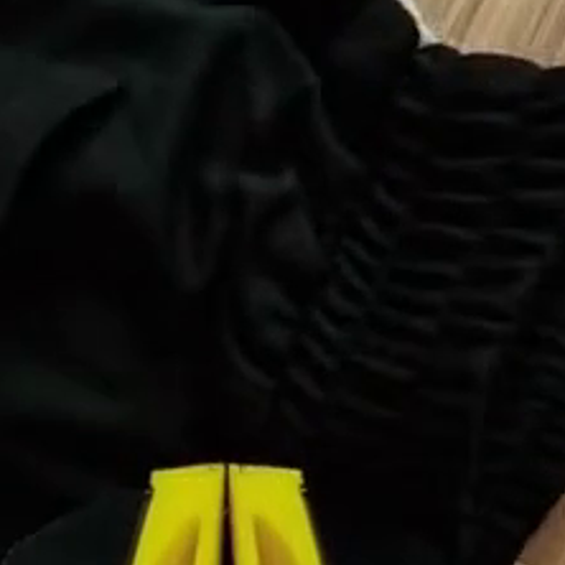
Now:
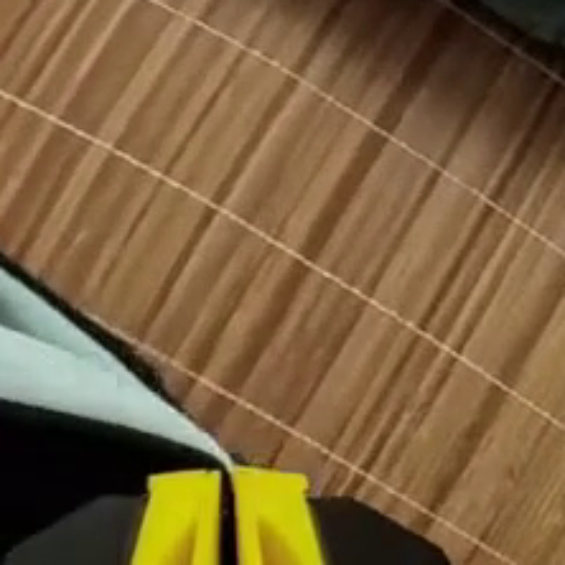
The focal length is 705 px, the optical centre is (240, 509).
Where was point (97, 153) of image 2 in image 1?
out of view
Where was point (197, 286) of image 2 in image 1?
out of view
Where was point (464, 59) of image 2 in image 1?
out of view
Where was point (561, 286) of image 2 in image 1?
out of view
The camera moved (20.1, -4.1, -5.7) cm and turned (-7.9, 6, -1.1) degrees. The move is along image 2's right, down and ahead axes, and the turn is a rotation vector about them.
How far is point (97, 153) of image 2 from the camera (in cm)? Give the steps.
Same point in image 1: out of view, so can't triangulate
Estimated depth ≈ 22.2 cm
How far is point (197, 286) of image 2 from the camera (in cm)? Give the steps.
Same point in image 1: out of view, so can't triangulate
Estimated depth ≈ 23.4 cm
